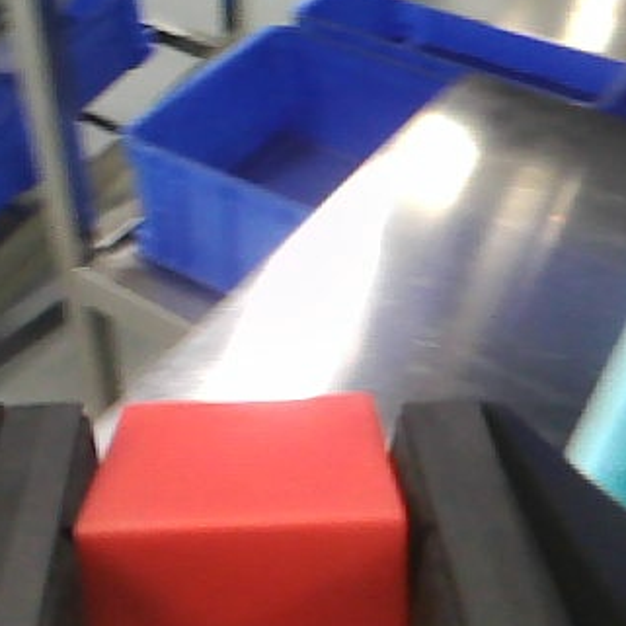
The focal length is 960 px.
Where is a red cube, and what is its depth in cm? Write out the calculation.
Position in the image: (244, 523)
Endpoints: (81, 556), (406, 550)
Span in the image = sqrt((406 - 81)^2 + (556 - 550)^2) = 325 px
Actual span: about 3.2 cm
Distance = focal length * actual span / span in the image = 960 * 3.2 / 325 = 9.5 cm
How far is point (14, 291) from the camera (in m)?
1.48
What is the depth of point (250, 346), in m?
0.47
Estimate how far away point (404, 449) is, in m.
0.10
